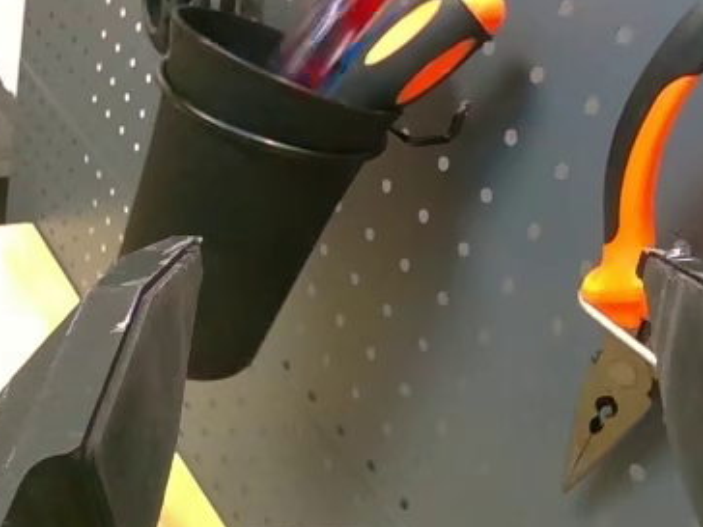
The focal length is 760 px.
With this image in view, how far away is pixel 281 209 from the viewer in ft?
0.831

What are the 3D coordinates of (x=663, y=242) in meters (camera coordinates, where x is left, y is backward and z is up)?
(-0.098, -0.238, 0.007)

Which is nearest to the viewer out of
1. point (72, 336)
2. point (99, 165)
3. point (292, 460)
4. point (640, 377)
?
point (72, 336)

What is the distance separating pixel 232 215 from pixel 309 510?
21.1 cm

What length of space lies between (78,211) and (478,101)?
0.395m

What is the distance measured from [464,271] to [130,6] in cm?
30.9

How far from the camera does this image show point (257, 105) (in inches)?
9.09

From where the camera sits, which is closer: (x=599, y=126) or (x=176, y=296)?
(x=176, y=296)

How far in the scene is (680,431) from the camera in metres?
0.109

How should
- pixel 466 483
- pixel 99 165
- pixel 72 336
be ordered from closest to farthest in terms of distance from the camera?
pixel 72 336
pixel 466 483
pixel 99 165

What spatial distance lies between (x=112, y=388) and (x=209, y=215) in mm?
167

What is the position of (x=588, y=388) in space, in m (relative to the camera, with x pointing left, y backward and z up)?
(-0.074, -0.240, -0.039)

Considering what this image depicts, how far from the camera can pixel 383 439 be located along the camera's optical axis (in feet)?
1.159

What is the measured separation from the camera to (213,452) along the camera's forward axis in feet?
1.548

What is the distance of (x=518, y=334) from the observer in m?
0.286

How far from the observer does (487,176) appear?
0.288 meters

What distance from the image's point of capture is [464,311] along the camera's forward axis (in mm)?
305

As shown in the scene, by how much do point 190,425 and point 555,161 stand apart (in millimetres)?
318

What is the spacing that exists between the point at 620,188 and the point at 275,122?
0.103 metres

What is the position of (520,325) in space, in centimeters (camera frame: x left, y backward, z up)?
(-6.3, -28.5, -2.3)

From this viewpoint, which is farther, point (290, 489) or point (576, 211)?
point (290, 489)

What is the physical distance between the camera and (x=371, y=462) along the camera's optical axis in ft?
1.185
